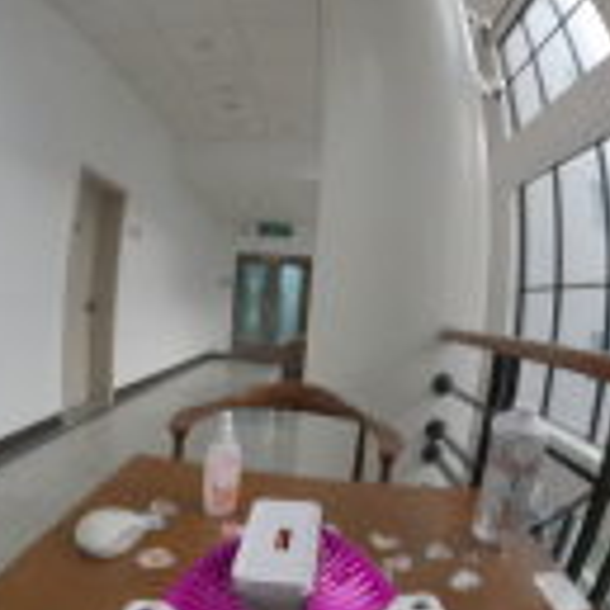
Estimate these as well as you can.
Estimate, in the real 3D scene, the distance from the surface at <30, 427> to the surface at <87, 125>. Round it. 2.4 m
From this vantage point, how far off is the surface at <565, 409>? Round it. 4.6 m
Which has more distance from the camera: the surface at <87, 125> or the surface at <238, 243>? the surface at <238, 243>
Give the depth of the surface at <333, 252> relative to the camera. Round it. 1.8 m
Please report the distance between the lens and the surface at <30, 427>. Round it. 2.2 m
